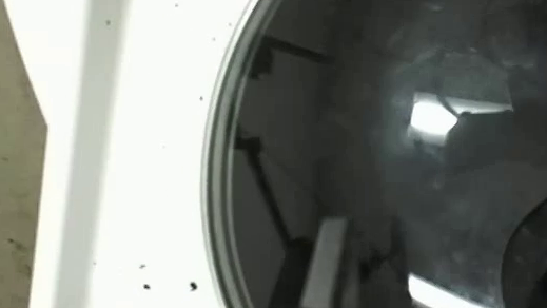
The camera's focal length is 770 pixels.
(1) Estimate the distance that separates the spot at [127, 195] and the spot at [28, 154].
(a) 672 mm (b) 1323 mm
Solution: b
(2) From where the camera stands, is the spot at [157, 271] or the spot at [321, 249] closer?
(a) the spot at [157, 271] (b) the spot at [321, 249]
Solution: b
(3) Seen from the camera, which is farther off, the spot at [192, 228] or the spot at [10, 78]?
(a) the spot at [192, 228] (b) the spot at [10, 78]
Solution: b
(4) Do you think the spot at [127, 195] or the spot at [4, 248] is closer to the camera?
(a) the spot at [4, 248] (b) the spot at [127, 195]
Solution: b
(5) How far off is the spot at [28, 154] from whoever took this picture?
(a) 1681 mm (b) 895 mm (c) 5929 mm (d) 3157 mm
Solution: a
